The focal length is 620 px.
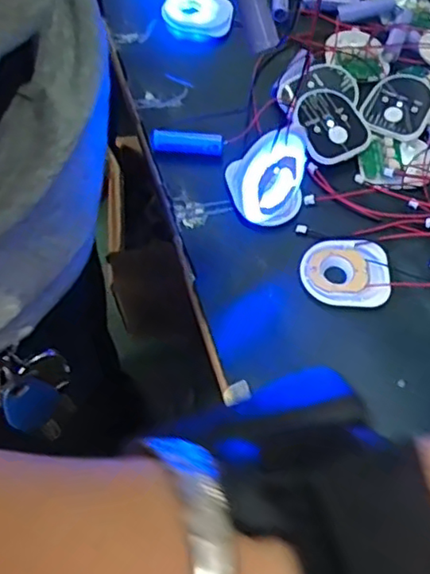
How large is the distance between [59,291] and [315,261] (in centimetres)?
17.0

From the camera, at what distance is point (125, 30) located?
0.520 m

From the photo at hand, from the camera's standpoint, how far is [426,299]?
0.404 metres

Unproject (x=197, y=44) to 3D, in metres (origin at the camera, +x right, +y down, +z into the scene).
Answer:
(-0.014, -0.203, 0.523)

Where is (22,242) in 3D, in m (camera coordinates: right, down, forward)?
(-0.083, -0.019, 0.275)

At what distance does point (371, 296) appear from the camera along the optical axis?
0.400m

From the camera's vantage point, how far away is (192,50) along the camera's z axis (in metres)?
0.517

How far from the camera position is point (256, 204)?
346mm

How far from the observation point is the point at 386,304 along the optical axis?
402 mm

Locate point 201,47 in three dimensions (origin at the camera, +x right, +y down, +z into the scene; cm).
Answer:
(-1.1, -19.9, 51.9)

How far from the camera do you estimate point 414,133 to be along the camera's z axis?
18.13 inches

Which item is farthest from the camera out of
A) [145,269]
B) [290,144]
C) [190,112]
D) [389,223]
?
[145,269]

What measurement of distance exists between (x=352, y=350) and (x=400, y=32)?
28.1cm

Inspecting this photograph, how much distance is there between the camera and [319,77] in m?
0.480

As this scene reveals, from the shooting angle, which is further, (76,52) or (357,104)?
(357,104)

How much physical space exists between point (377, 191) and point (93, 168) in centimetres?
21.3

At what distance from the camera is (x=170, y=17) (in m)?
0.519

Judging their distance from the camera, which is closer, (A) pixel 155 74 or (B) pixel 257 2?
(B) pixel 257 2

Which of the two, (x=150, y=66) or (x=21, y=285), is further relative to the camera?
(x=150, y=66)

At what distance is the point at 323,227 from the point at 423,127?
0.110 metres

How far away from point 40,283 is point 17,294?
0.017 meters

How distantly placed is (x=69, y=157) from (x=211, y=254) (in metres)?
0.176

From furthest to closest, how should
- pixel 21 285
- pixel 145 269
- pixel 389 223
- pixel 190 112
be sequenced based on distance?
pixel 145 269 > pixel 190 112 > pixel 389 223 > pixel 21 285
